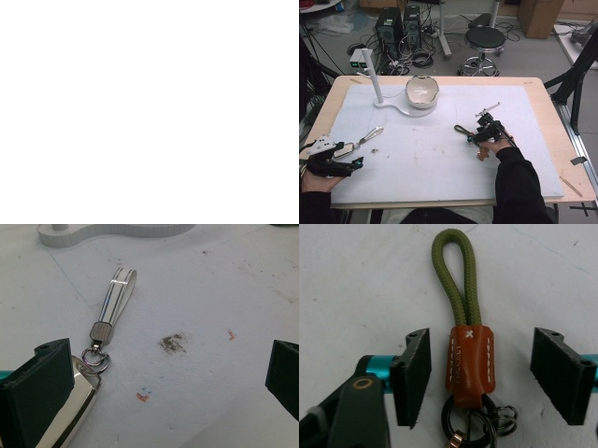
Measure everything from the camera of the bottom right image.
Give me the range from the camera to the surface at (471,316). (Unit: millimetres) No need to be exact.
Approx. 111 mm.
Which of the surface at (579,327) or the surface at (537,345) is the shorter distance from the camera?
The surface at (537,345).
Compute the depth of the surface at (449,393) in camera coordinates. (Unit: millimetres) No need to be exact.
Approx. 108 mm.
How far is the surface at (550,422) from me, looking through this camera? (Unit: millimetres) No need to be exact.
Approx. 97 mm.
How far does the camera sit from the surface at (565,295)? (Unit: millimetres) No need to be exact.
Approx. 111 mm.
